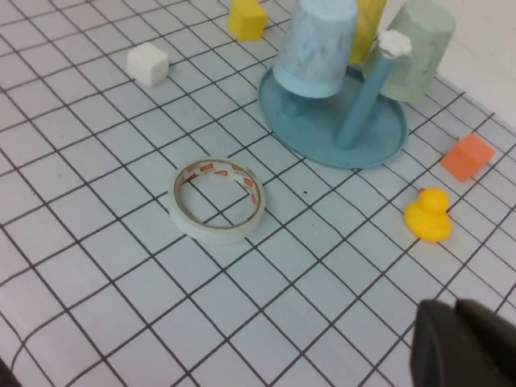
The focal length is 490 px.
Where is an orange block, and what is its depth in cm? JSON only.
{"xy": [470, 153], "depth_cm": 56.8}
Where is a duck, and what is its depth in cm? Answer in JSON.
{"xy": [427, 219], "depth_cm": 50.6}
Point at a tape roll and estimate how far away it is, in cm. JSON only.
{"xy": [222, 167], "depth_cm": 48.4}
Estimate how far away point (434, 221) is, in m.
0.506
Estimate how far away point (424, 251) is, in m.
0.505
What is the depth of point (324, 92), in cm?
51.0
